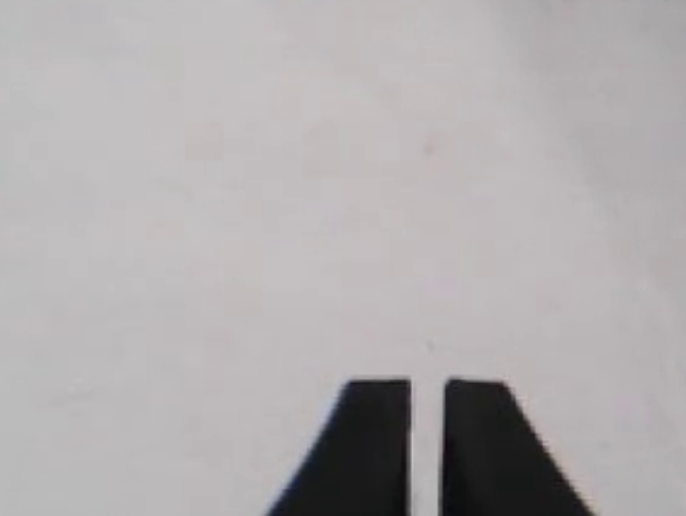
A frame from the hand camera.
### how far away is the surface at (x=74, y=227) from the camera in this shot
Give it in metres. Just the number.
0.421

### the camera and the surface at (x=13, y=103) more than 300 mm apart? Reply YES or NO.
YES

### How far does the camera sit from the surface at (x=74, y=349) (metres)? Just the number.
0.379

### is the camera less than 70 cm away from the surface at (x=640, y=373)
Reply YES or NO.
YES

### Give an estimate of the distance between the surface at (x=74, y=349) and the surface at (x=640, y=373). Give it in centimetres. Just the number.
17.7

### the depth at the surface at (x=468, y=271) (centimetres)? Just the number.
41.5

